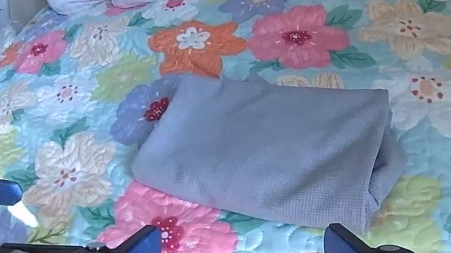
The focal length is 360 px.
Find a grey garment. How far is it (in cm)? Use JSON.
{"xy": [297, 155], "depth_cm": 35.1}
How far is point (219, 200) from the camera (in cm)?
36.4
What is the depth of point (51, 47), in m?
0.720
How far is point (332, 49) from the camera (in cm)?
52.7
